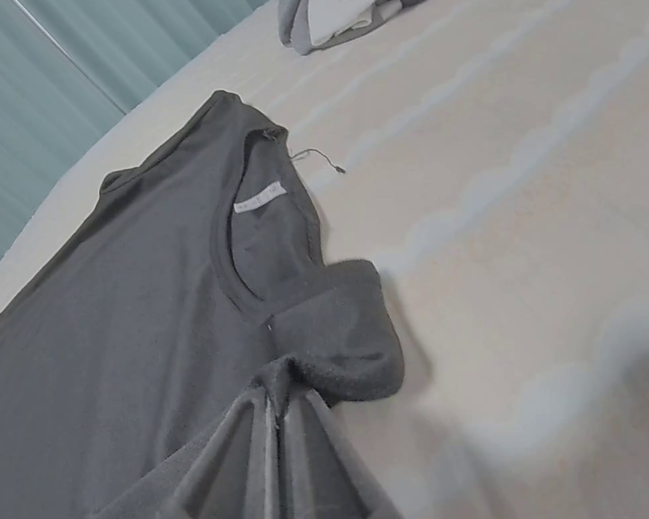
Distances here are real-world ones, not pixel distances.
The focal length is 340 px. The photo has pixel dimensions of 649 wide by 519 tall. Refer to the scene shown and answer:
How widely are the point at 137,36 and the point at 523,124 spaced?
1.625 meters

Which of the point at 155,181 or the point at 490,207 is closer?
the point at 490,207

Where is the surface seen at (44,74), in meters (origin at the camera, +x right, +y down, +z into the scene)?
(-1.306, -0.851, 1.141)

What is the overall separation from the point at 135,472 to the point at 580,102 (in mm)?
255

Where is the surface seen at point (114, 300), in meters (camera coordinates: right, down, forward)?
(-0.157, 0.035, 0.232)

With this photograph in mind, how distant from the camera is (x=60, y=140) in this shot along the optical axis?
1390 millimetres

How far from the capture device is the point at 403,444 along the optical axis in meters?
0.101

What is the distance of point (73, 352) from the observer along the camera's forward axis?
21.9 centimetres

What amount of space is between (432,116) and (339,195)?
0.223 feet

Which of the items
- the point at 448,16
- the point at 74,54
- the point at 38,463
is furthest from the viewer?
the point at 74,54

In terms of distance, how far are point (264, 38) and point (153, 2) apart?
1.031m

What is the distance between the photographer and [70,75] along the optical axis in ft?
3.886

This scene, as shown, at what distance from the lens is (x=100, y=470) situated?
137mm

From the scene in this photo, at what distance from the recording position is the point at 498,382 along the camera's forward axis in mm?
97

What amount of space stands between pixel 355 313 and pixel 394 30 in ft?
0.887

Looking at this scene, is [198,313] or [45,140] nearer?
[198,313]

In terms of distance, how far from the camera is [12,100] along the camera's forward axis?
1.175m

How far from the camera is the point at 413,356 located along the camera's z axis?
0.115m

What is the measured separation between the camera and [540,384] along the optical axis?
0.091 metres

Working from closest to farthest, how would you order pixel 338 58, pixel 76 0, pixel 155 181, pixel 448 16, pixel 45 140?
1. pixel 448 16
2. pixel 338 58
3. pixel 155 181
4. pixel 76 0
5. pixel 45 140

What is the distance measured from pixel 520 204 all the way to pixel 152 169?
34.2cm

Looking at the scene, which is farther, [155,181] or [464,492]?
[155,181]

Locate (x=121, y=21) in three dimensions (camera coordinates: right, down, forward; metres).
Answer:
(-0.850, -1.012, 1.096)
